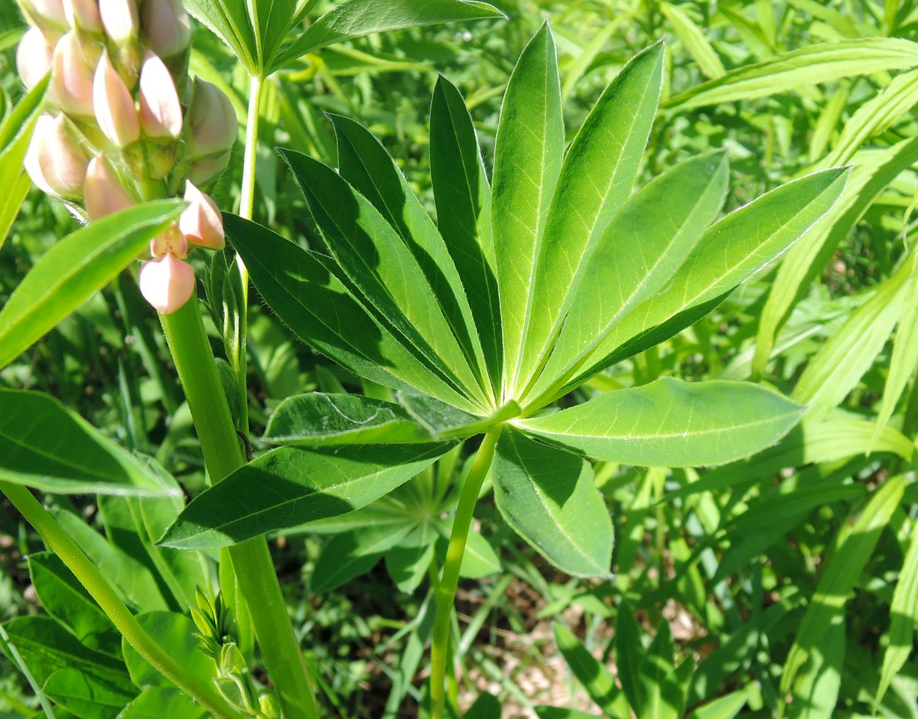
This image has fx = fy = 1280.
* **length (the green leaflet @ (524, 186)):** 7 centimeters.
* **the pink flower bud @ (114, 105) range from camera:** 19 centimeters.
